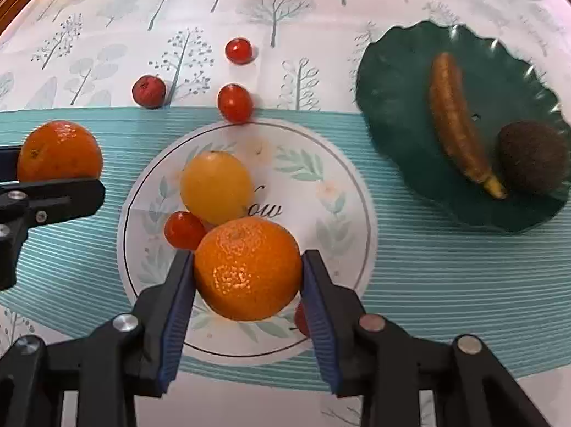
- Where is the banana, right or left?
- right
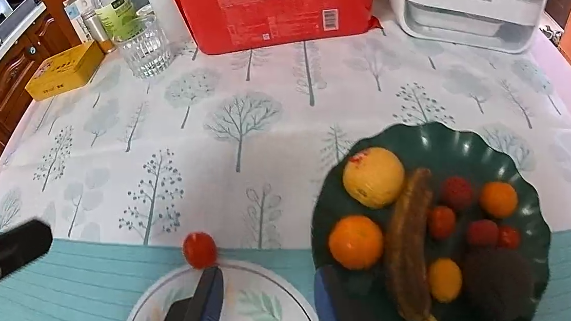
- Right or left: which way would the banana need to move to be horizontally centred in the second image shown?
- left
